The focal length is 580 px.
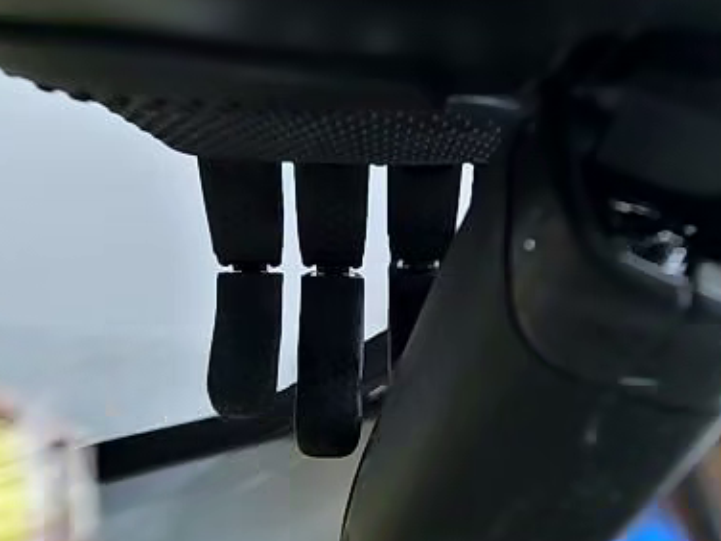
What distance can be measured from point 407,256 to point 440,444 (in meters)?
0.09

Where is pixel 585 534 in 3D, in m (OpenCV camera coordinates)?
(0.028, 0.033, 0.069)

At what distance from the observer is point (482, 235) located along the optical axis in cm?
6.0

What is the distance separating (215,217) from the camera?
0.461ft

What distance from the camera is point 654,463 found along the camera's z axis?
0.06 meters

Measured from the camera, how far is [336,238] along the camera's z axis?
0.488 ft

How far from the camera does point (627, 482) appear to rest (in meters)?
0.06

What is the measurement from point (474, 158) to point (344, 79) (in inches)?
2.06

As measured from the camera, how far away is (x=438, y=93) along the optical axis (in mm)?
60

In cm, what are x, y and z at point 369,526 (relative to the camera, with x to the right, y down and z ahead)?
(0.2, 4.0, 8.8)

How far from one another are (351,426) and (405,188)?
0.210ft

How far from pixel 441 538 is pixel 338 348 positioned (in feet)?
0.25

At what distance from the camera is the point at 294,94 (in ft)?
0.20

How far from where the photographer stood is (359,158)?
0.366 ft

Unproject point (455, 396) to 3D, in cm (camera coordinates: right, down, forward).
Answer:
(1.1, 1.5, 6.6)

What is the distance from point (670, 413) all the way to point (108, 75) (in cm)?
6.5

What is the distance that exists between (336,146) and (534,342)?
0.06 meters

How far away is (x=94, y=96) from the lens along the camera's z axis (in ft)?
0.22
